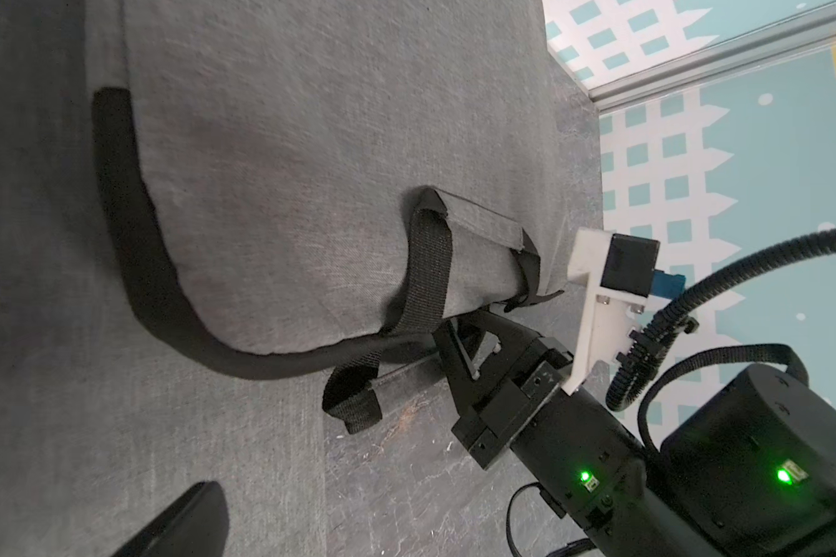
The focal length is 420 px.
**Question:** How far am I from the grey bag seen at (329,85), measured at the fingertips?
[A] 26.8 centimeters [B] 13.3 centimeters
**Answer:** [B] 13.3 centimeters

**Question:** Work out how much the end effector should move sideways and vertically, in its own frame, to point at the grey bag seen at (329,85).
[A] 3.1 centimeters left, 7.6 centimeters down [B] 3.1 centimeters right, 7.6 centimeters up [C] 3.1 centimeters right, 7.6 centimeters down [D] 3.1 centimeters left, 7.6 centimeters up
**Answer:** [D] 3.1 centimeters left, 7.6 centimeters up

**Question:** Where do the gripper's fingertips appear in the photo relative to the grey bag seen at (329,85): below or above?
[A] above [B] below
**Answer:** [B] below

